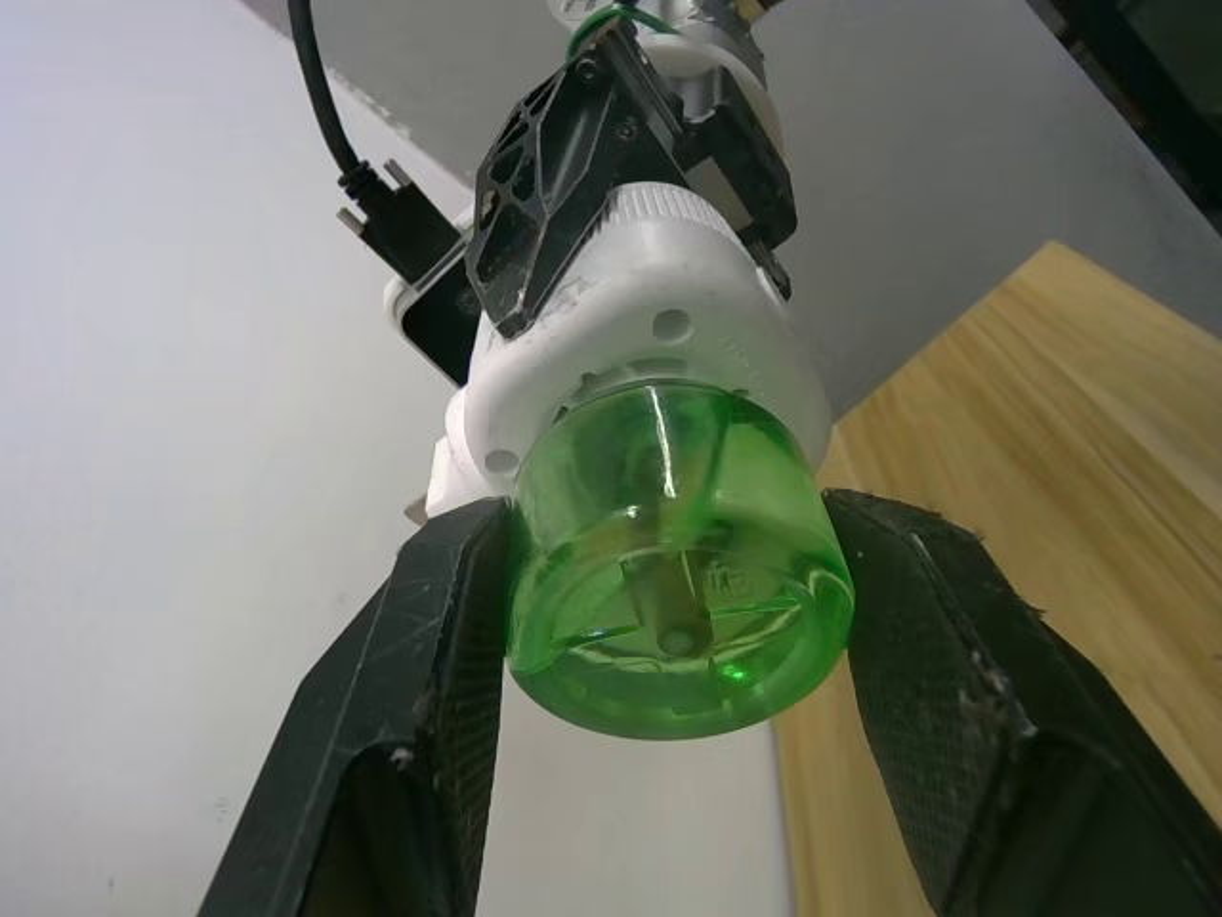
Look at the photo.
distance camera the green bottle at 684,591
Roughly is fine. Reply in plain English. I'd estimate 3 inches.
